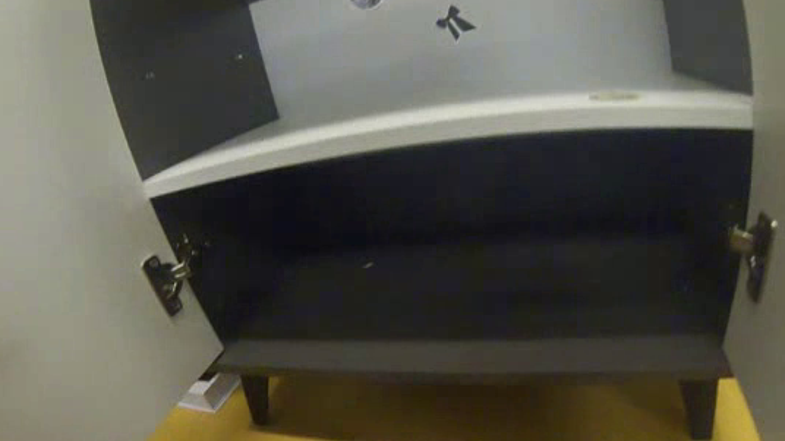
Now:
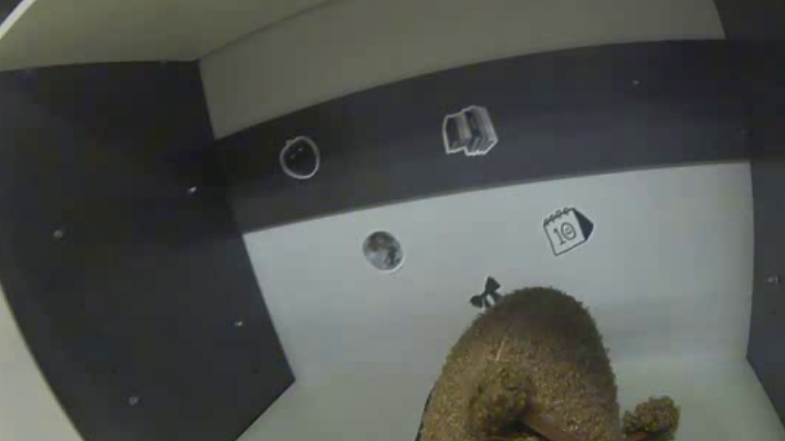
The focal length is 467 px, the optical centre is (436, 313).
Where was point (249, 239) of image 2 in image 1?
[253, 7]
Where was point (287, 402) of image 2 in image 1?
[276, 127]
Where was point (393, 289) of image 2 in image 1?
[373, 20]
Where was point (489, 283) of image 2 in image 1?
[451, 10]
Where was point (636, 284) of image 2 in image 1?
[563, 5]
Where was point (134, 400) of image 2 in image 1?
[154, 80]
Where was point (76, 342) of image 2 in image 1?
[123, 29]
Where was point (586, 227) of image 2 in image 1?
out of view
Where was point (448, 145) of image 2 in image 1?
out of view
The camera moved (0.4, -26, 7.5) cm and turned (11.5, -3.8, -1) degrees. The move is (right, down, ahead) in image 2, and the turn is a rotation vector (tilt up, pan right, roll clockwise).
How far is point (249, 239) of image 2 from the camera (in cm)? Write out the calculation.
Same point in image 1: (253, 7)
Lens distortion: too large to triangulate
Estimated depth ≈ 46.5 cm
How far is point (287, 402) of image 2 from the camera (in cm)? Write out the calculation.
Same point in image 1: (276, 127)
Lens distortion: too large to triangulate
Estimated depth ≈ 47.7 cm
